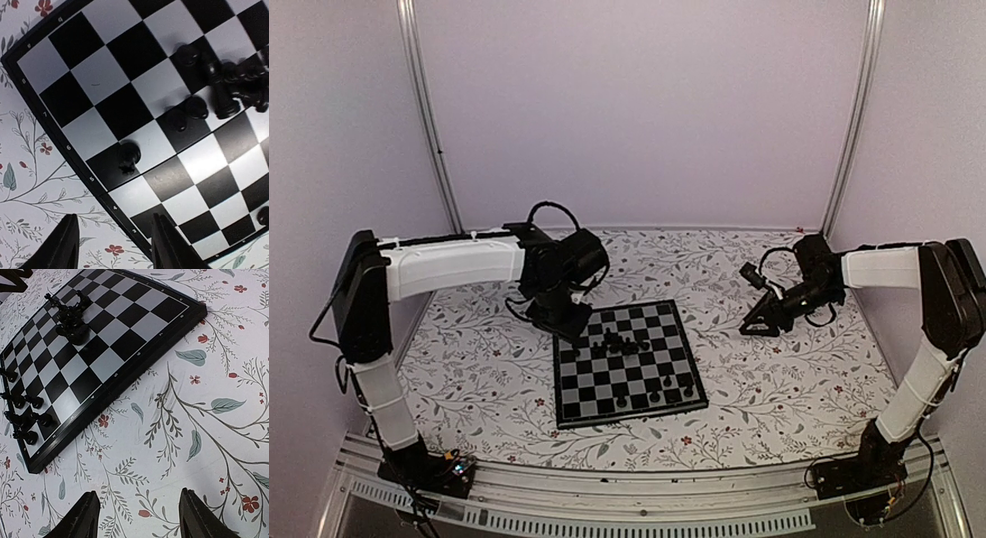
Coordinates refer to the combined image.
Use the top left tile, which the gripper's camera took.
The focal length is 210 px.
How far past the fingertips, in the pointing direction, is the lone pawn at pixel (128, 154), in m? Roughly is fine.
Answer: 0.06 metres
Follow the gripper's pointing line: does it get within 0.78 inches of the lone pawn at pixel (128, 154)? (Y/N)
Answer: Y
